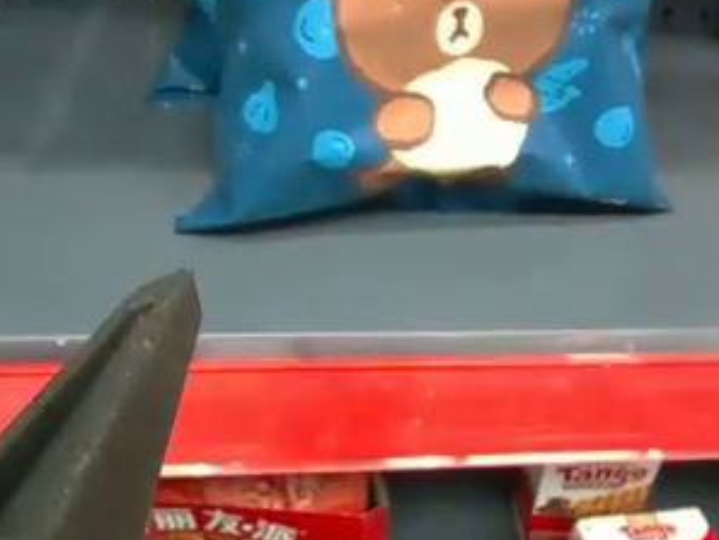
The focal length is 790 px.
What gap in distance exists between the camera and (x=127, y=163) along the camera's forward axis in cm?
36.5

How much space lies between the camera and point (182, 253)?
0.313 metres

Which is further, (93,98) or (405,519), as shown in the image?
(405,519)

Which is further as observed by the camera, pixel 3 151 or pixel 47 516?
pixel 3 151

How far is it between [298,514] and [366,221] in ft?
1.070

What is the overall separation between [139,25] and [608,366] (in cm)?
34.8

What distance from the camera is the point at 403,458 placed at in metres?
0.278

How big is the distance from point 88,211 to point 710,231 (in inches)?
10.24

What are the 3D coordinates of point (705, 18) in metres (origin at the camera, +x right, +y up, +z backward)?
(0.229, 0.167, -0.512)

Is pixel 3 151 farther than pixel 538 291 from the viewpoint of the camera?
Yes

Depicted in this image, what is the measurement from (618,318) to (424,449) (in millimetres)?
86

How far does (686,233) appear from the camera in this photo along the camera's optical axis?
0.329 m

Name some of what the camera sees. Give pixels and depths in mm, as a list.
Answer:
- blue bag (432, 47): 303 mm

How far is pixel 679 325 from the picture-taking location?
279 mm

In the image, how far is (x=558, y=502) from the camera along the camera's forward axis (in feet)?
2.092

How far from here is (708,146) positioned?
392 mm

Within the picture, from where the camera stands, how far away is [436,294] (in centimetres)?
29.3

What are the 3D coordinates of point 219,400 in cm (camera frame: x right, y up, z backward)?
(-4.6, -4.4, -27.0)
